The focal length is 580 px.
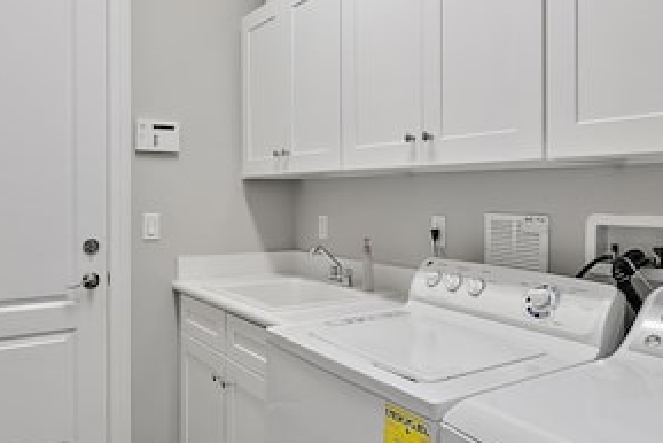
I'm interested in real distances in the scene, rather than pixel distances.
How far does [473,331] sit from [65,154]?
1.69m

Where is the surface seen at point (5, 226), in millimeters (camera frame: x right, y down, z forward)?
(-1211, 14, 2174)

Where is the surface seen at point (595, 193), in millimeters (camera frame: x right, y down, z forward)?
(717, -77, 1562)

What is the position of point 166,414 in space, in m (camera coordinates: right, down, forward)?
(-0.72, 0.84, 2.55)

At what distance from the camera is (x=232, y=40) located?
2687mm

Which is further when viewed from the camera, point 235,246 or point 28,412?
point 235,246

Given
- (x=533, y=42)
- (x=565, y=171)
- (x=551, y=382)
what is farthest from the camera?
(x=565, y=171)

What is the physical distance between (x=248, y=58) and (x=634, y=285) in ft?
6.04

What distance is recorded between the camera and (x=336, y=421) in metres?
1.28

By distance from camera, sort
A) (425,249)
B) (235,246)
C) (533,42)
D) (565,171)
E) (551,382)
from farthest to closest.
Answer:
(235,246) > (425,249) > (565,171) > (533,42) > (551,382)

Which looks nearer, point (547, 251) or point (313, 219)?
point (547, 251)

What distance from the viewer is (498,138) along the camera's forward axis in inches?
56.7

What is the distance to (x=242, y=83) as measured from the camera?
2.68 m

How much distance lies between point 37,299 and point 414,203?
1.49 m

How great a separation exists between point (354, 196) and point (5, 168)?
1.35 metres

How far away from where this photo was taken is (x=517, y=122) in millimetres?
1392

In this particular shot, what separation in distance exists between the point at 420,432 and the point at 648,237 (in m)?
0.82

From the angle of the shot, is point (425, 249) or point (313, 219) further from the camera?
point (313, 219)

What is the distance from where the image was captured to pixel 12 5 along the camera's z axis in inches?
85.0

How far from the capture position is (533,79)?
1345 mm

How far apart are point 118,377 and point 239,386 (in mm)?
718

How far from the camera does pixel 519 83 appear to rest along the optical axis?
138 cm

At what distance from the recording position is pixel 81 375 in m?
2.34
